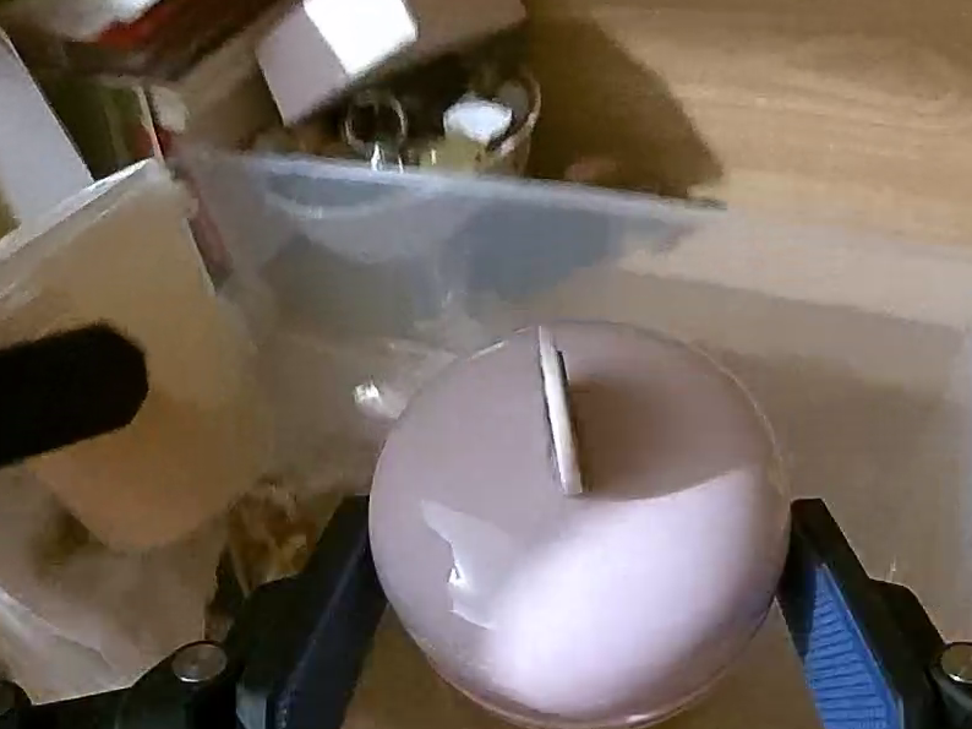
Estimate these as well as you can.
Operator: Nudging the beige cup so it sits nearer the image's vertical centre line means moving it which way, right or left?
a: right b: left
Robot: a: right
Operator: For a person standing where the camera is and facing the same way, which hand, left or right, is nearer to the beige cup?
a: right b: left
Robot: b: left
